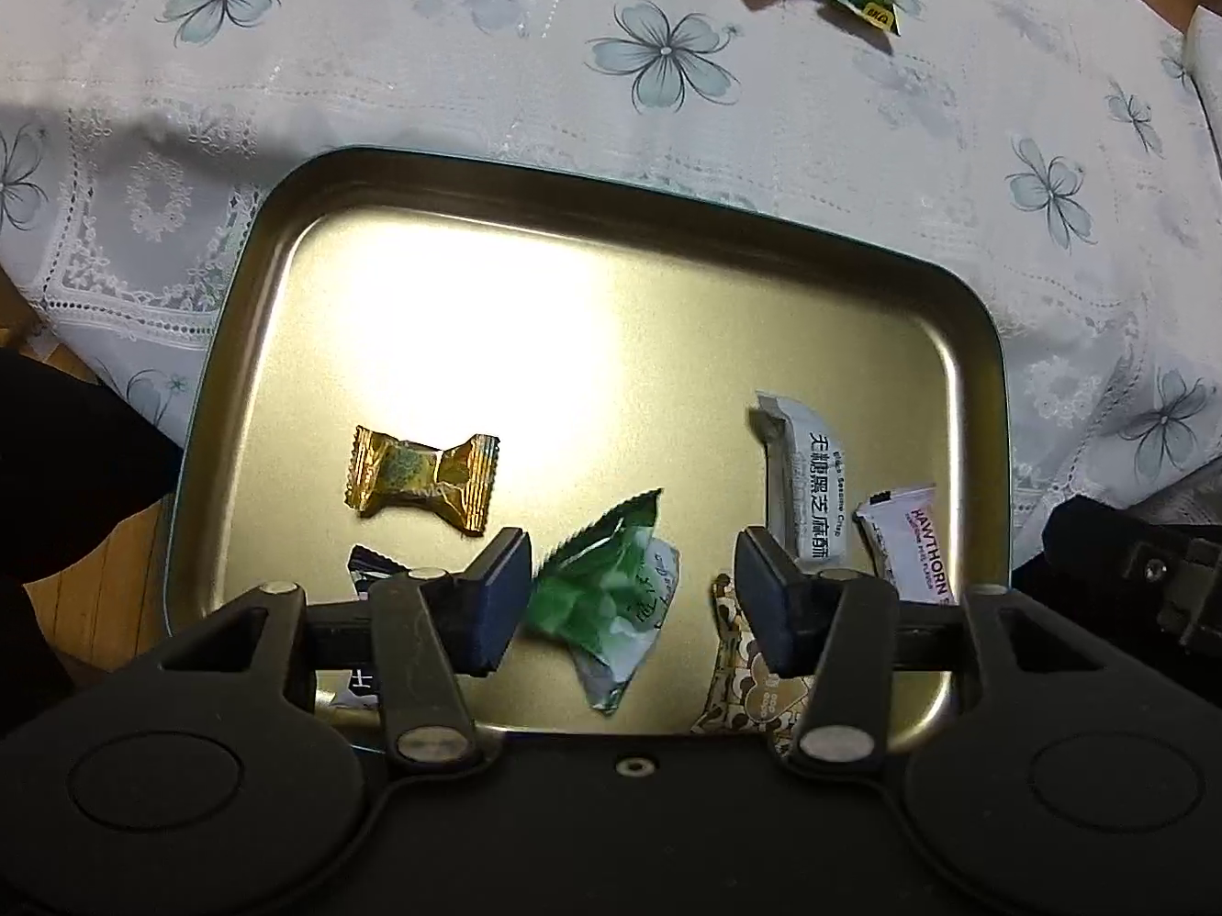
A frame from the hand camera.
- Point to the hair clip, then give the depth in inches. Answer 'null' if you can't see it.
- null
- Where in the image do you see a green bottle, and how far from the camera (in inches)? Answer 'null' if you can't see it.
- null
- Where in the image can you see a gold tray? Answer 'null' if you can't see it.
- column 467, row 300
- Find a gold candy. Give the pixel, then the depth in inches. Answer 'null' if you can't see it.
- column 421, row 479, 8.9 inches
